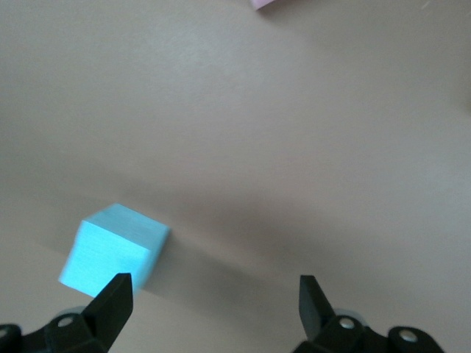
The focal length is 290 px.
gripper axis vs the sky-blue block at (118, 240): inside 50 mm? Nope
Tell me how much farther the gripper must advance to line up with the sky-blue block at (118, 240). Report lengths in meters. Approx. 0.069 m.
